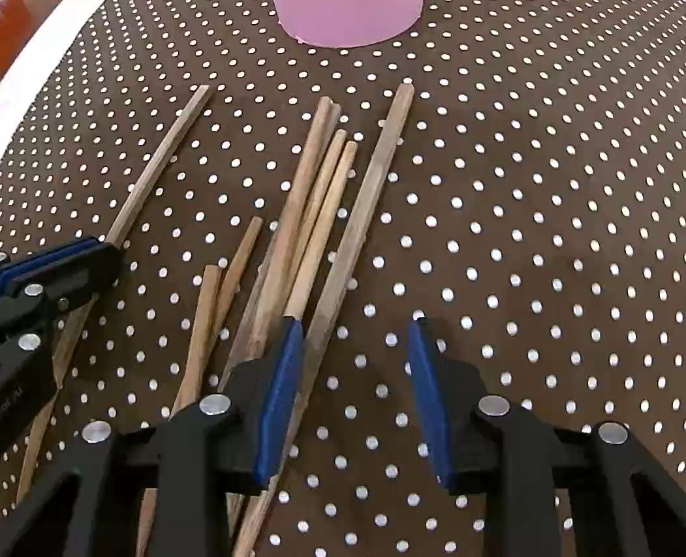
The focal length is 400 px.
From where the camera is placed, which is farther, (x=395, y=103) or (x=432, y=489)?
(x=395, y=103)

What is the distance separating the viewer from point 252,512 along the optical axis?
4.71 inches

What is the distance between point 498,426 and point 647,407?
8.8cm

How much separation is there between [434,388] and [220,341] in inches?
3.09

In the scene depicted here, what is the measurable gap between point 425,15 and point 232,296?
0.553 feet

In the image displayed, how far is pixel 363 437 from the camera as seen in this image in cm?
12.7

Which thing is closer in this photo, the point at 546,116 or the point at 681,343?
the point at 681,343

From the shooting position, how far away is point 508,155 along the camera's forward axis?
15.0cm

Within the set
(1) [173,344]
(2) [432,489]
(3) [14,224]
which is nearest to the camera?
(2) [432,489]

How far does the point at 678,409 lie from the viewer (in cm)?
11.4

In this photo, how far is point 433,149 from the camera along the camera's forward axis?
0.154 metres

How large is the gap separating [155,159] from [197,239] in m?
0.047

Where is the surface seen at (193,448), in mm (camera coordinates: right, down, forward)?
(-29, 34, 72)

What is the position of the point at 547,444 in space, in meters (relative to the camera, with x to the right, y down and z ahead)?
(0.045, 0.038, 0.077)

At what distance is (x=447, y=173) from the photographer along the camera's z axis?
151 mm

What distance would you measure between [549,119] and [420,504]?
0.163 meters

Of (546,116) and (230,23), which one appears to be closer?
(546,116)

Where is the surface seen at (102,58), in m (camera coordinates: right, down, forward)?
(-0.157, -0.136, 0.199)

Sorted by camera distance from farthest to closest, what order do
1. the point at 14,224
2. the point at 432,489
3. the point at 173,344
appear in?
the point at 14,224 > the point at 173,344 > the point at 432,489

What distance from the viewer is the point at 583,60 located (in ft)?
0.528

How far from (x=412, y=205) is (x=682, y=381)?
0.443ft

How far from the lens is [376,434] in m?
0.127

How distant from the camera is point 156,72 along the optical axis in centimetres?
18.6
